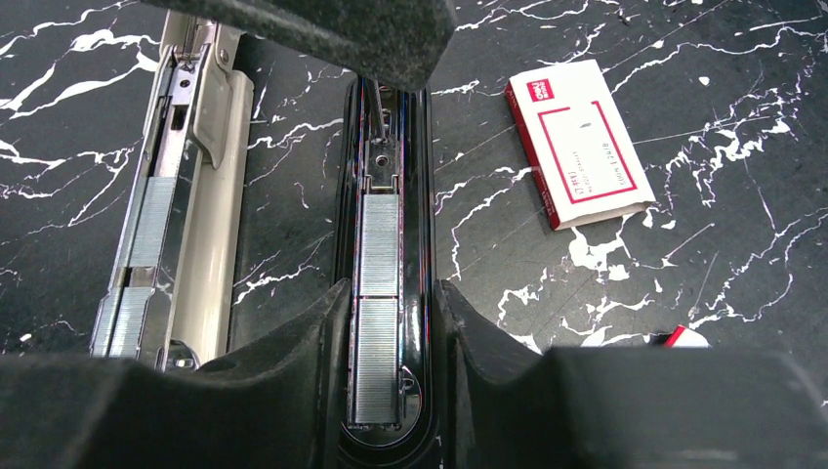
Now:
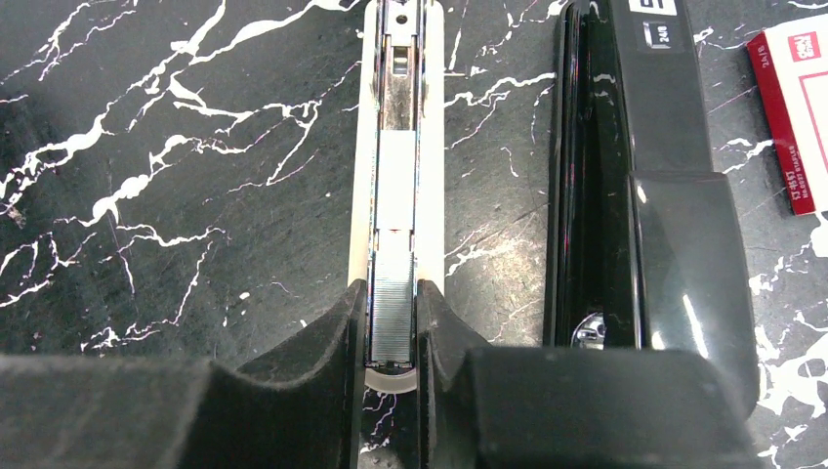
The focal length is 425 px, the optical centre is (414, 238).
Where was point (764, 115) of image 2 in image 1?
[522, 147]
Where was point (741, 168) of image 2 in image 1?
[506, 192]
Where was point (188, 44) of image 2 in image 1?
[12, 101]
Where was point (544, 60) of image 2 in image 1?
[337, 107]
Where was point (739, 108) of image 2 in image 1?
[503, 142]
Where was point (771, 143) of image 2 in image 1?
[530, 169]
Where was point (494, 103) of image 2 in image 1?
[291, 144]
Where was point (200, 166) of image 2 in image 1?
[4, 211]
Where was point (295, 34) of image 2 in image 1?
[117, 92]
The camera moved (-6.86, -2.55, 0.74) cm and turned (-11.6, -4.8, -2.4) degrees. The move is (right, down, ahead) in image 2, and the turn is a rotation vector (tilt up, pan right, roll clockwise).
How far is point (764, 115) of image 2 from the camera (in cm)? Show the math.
Match in image 1: (522, 147)
Lens distortion: small
Corrected for the turn = (522, 147) rotated by (11.6, 4.8, 2.4) degrees = (576, 54)
Shift in x = 576 - 764 = -188 px
Pixels from centre = 576 - 414 = 162 px
Depth = (focal length * move right - pixels from centre * move ahead) / shift = (425 * (-6.86) - 162 * 0.74) / (-188) = (-2915.5 - 119.88) / (-188) = -3035.38 / (-188) = 16.1 cm
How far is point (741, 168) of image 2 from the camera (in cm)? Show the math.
Match in image 1: (506, 192)
Lens distortion: small
Corrected for the turn = (506, 192) rotated by (11.6, 4.8, 2.4) degrees = (553, 105)
Shift in x = 553 - 741 = -188 px
Pixels from centre = 553 - 414 = 139 px
Depth = (focal length * move right - pixels from centre * move ahead) / shift = (425 * (-6.86) - 139 * 0.74) / (-188) = (-2915.5 - 102.86) / (-188) = -3018.36 / (-188) = 16.1 cm
